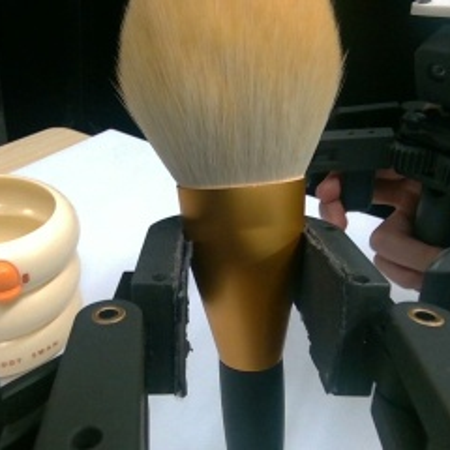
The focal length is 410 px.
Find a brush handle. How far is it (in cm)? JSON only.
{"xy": [252, 389], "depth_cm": 9.7}
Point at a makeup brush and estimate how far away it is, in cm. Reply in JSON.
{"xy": [229, 62], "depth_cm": 7.1}
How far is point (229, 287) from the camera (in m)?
0.09
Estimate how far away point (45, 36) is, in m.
1.28
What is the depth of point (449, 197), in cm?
20.8
